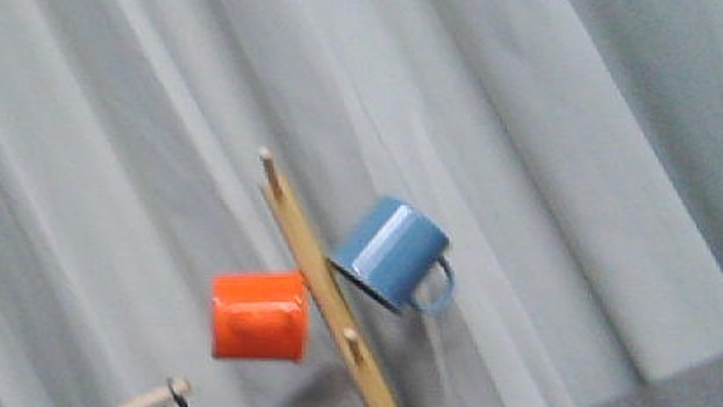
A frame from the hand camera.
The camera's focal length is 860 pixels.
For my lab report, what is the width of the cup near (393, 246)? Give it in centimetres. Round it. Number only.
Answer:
7
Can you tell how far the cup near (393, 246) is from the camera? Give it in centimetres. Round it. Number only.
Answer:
65
